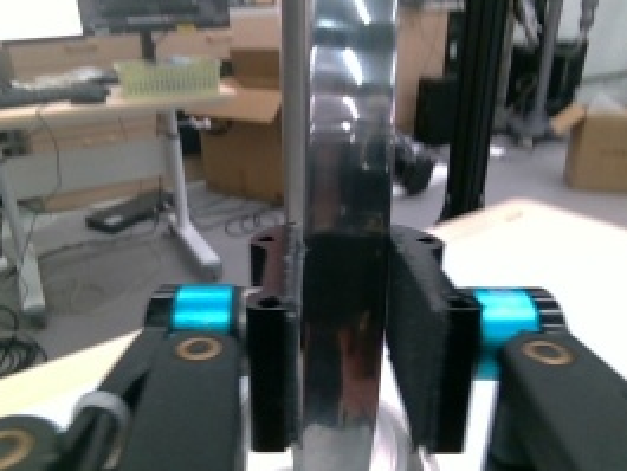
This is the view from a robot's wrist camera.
Question: the depth at the surface at column 114, row 323?
Answer: 5.1ft

Question: closer one? the surface at column 136, row 268 / the surface at column 128, row 100
Answer: The surface at column 128, row 100

Question: Which is at less depth: the surface at column 384, row 327 or the surface at column 233, row 155?
Answer: The surface at column 384, row 327

Question: Compute the depth of the surface at column 81, row 195 in camera coordinates.
Answer: 7.7ft

Question: Depth to the surface at column 261, row 121, please.
Answer: 7.0ft

Question: what's the real distance the surface at column 114, row 323 to the surface at column 261, row 121
Answer: 3.4ft

